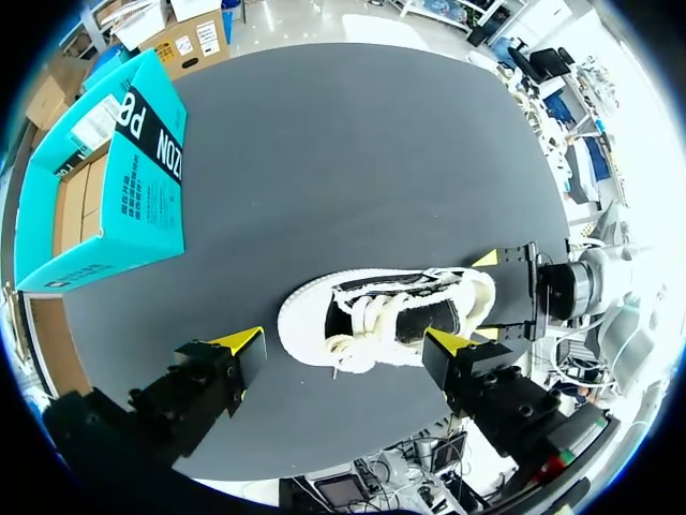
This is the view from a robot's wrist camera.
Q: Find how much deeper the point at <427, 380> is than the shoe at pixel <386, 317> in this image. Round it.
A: I'd say 9 cm.
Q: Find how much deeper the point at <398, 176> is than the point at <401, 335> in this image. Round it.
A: I'd say 10 cm.
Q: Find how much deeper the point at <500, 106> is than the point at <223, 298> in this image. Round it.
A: I'd say 15 cm.
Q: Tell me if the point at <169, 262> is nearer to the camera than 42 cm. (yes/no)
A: Yes.
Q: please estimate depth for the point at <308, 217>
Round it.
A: Looks like 26 cm.
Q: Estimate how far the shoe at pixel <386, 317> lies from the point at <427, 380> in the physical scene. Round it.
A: Estimated: 18 cm.
